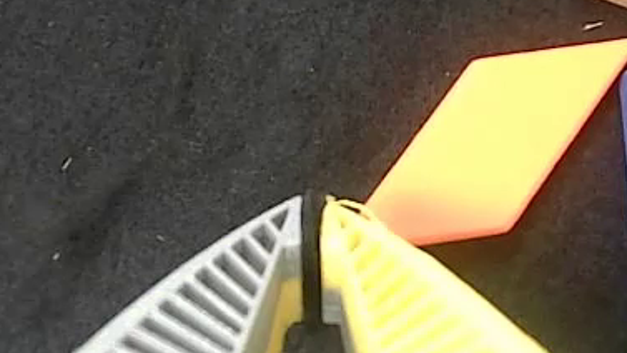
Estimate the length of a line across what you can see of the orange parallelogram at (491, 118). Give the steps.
True size ≈ 2.5 cm
Edges: (450, 88), (555, 165)
Size in pixels = √((555 - 450)² + (165 - 88)²) = 130 px
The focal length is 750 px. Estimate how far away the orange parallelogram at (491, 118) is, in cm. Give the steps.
Distance from the camera = focal length × true size / size in pixels = 750 × 2.5 / 130 = 14.4 cm
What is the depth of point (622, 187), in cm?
15.4
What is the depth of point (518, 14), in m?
0.16
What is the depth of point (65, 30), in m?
0.17
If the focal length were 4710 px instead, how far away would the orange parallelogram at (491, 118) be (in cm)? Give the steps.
Distance from the camera = focal length × true size / size in pixels = 4710 × 2.5 / 130 = 90.6 cm
